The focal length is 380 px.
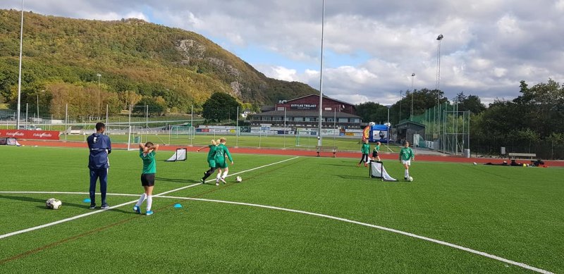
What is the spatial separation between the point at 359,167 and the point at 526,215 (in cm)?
1308

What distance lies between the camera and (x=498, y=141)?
40469mm

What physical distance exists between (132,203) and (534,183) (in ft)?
52.2

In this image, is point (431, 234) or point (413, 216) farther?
point (413, 216)

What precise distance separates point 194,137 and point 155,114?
22.4 feet

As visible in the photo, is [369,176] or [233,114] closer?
[369,176]

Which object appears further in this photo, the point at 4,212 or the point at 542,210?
the point at 542,210

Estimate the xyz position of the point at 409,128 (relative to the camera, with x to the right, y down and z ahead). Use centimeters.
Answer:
(2002, -133, 6053)

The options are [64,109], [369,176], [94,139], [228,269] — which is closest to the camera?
[228,269]

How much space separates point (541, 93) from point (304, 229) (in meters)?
43.6

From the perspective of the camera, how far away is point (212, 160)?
43.7 feet

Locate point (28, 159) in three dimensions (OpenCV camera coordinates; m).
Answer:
(-14.06, 1.25, 21.34)

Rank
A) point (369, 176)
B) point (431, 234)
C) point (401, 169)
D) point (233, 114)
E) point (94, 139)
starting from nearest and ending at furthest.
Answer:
point (431, 234) → point (94, 139) → point (369, 176) → point (401, 169) → point (233, 114)

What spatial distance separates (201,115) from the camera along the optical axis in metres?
57.3

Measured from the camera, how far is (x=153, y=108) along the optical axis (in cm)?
5612

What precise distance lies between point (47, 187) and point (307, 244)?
9.37 m

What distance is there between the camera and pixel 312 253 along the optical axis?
5.79 m

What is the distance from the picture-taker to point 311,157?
3022cm

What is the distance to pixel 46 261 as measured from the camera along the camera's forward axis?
16.8 feet

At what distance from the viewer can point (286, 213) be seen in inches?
340

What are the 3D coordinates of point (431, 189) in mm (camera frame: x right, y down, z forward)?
(5231, 1830, 13500)

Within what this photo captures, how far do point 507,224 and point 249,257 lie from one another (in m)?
5.90

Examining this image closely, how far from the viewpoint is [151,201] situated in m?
8.17
